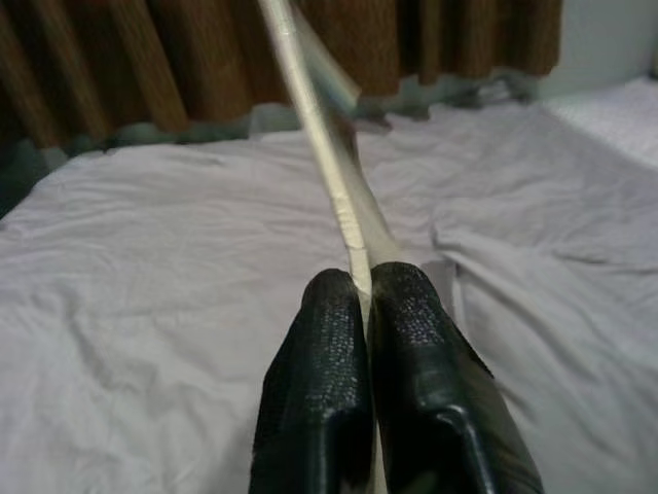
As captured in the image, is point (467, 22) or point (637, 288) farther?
point (467, 22)

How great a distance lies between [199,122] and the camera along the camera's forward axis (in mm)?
1078

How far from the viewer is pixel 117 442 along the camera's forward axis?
0.415 meters

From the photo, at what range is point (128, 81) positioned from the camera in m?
1.005

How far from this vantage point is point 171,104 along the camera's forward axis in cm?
98.8

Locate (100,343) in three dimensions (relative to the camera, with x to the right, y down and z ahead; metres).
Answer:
(-0.297, 0.123, 0.529)

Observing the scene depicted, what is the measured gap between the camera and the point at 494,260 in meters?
0.486

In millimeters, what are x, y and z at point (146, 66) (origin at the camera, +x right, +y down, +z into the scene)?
(-418, -407, 930)

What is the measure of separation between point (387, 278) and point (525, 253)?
49.5 cm

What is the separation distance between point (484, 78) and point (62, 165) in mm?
1091

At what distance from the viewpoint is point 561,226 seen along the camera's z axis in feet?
2.132

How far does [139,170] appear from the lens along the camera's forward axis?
97.7 cm

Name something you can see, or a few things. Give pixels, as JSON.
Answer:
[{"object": "pale sheet", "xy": [320, 135]}]

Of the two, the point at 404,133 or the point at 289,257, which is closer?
the point at 289,257

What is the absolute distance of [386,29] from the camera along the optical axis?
90.2cm

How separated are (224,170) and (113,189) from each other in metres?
0.246

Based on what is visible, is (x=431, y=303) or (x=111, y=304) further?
(x=111, y=304)

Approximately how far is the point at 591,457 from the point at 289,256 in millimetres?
451
